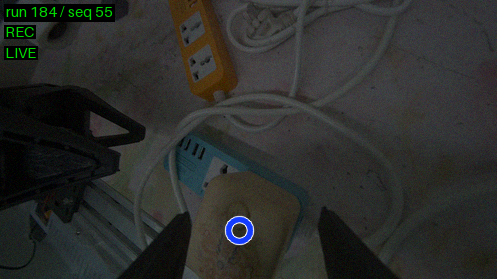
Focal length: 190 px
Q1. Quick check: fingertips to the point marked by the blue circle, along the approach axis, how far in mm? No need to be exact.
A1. 6 mm

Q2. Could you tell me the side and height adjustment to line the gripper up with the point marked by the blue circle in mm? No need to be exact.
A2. left by 8 mm; down by 15 mm

